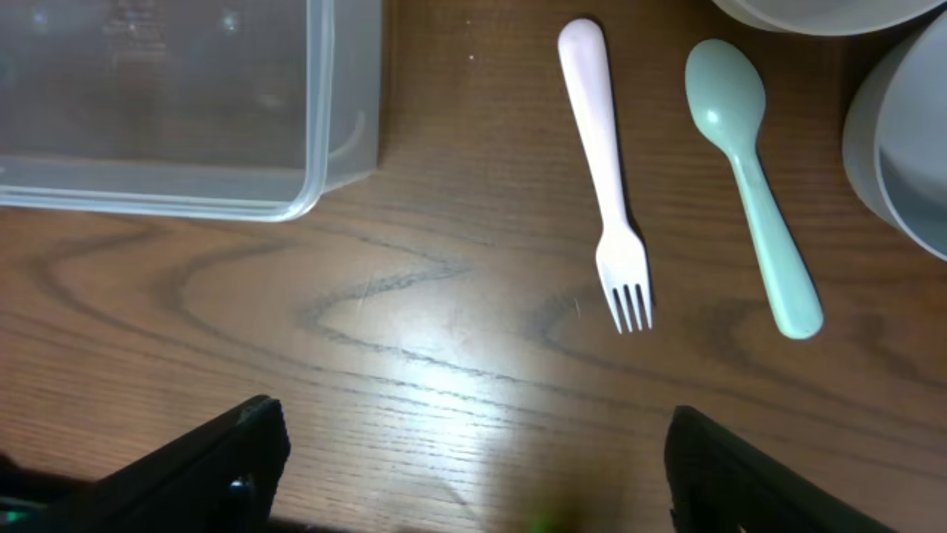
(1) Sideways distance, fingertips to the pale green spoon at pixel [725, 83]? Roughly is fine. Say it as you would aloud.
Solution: right twelve centimetres
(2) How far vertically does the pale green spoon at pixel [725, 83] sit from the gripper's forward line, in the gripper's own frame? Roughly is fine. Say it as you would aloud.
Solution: up six centimetres
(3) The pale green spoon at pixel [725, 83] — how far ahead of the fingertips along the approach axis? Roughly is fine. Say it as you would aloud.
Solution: seventeen centimetres
